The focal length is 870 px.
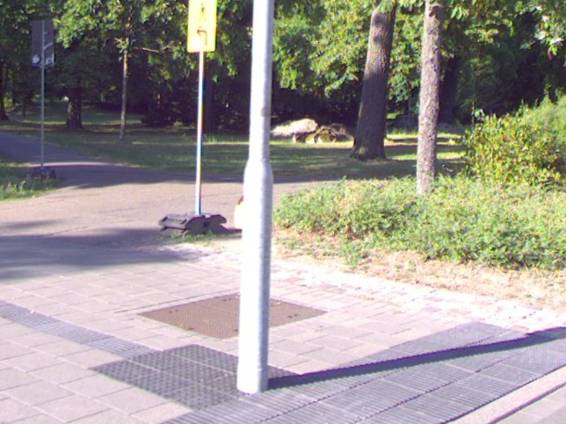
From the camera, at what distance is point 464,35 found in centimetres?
3566

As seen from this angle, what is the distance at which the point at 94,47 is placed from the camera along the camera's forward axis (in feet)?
129

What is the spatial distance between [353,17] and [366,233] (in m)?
24.3

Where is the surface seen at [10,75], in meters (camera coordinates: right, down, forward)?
(-20.79, -9.90, 64.06)

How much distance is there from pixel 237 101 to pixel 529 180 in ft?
147

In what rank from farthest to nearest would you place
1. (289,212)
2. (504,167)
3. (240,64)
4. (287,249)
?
(240,64) > (504,167) > (289,212) > (287,249)

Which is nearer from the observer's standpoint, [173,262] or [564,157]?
[173,262]

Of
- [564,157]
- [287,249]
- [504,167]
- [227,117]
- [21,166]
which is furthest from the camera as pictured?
[227,117]

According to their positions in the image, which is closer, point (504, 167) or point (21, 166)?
point (504, 167)

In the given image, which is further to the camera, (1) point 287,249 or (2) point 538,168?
(2) point 538,168

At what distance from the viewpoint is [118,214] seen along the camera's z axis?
36.7 ft

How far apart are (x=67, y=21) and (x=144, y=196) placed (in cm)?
2097

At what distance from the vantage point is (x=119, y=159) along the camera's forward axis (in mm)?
21983

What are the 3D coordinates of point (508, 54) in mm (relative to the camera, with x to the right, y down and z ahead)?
(16722, -11425, 66792)

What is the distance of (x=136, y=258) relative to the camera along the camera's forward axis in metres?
8.47

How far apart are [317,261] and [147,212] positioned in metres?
3.69

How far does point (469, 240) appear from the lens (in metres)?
8.37

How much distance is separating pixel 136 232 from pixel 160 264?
1.91 metres

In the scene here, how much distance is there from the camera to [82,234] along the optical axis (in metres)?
9.65

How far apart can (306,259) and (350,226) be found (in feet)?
3.39

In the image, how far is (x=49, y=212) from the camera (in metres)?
11.1

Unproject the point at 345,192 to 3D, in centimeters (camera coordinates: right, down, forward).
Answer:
(70, -23, 1027)

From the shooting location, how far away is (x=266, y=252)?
9.12 meters
